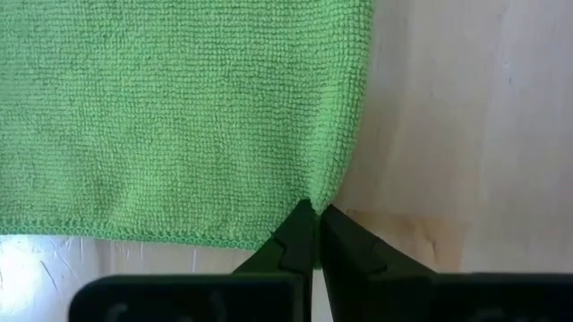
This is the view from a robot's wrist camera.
(1) From this vantage point, how far off is point [65, 124] in m?
Solution: 0.107 m
(2) So is point [371, 207] further from the camera than 0.2 m, would you say? Write 1 for yes and 0 for no.
Solution: 0
(3) Looking at this photo, what's the depth of point [224, 50] in m?
Solution: 0.099 m
(4) If you stretched a string from point [371, 207] straight to point [467, 229], how long would it be in m?
Solution: 0.034 m
(5) does point [138, 266] sit further than 0.05 m away from the lens
Write 1 for yes and 0 for no.
Solution: 1
(6) What is the depth value of point [69, 72] in m?
Solution: 0.105 m
(7) Could you tell me how far apart point [138, 266] and point [253, 131] really are in m?
Solution: 0.073 m
